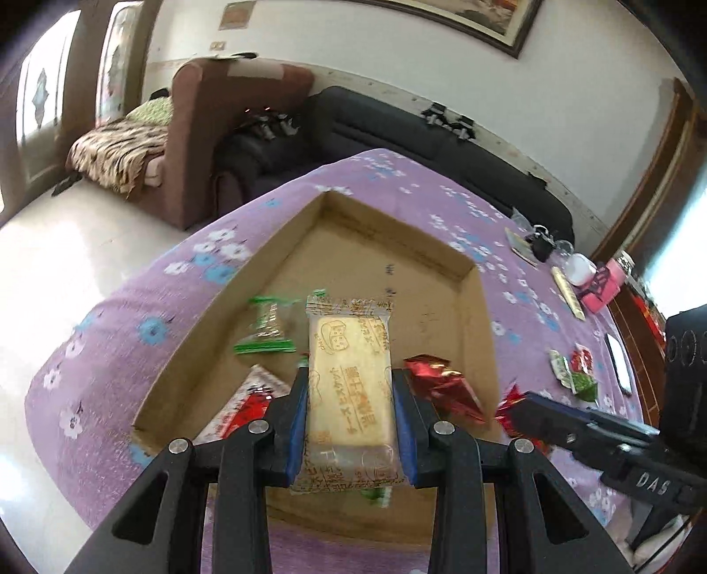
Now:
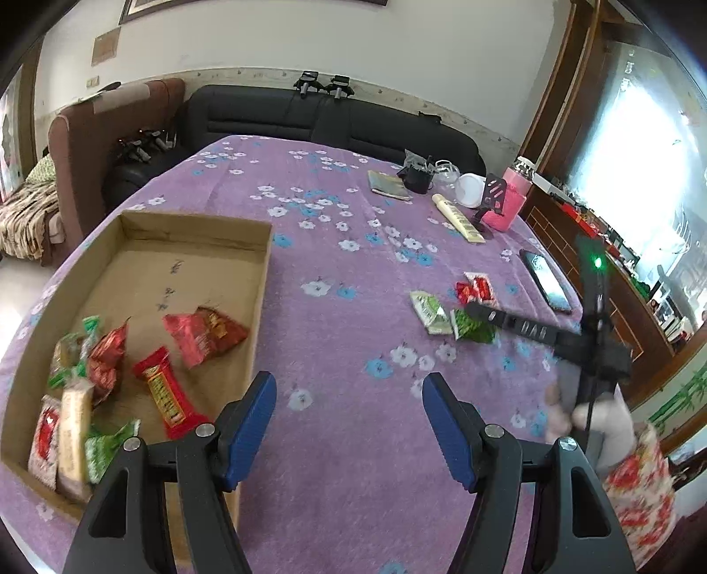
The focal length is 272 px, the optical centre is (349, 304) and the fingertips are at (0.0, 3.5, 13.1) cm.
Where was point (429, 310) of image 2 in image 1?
[562, 367]
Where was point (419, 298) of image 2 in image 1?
[555, 356]
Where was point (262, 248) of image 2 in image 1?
[457, 278]
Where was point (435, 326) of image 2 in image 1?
[564, 380]
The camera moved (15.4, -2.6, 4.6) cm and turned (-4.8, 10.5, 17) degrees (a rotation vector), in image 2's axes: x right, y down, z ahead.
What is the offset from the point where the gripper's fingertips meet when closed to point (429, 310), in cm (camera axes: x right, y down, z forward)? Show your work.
Match in image 1: (562, 367)
Lens distortion: too large to triangulate
Estimated depth ≈ 28.0 cm
Right of the camera ≈ 8.4 cm
Down from the camera ≈ 0.6 cm
Offset = (right, down, depth) - fingertips = (8.4, 0.6, 28.0) - (0.0, 3.5, 13.1) = (8.4, -2.9, 14.9) cm
Between the fingers? no
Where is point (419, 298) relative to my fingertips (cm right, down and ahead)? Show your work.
Match in image 1: (555, 356)
Lens distortion: too large to triangulate
Estimated depth ≈ 29.4 cm
Right of the camera = (x - centre x) × depth / focal length = (419 - 349) × 29.4 / 272 = 7.6 cm
Down from the camera = (y - centre y) × depth / focal length = (298 - 304) × 29.4 / 272 = -0.6 cm
Offset = (right, down, depth) - fingertips = (7.6, -0.6, 29.4) - (0.0, 3.5, 13.1) = (7.6, -4.1, 16.3) cm
Between the fingers? no
